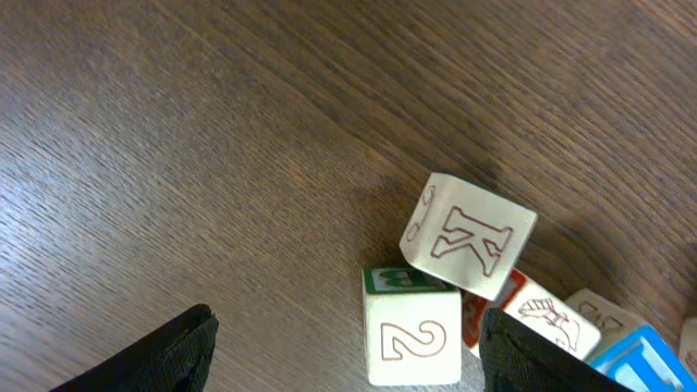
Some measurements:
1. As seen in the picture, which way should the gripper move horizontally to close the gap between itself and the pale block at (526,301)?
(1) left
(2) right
(2)
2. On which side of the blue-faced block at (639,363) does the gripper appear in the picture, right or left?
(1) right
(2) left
(2)
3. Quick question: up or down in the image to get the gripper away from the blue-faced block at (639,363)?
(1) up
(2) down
(1)
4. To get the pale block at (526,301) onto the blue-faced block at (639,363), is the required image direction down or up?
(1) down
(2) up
(1)
